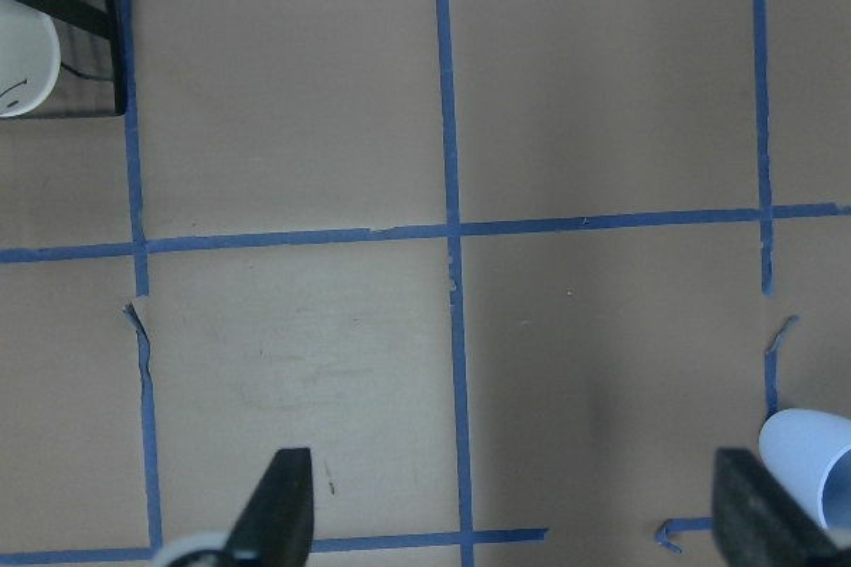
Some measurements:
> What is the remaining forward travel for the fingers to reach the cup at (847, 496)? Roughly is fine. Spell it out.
Twenty-nine centimetres
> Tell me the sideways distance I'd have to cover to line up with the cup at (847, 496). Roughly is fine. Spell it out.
Twenty-seven centimetres to the right
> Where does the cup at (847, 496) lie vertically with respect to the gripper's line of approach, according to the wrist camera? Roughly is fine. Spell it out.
Seventeen centimetres down
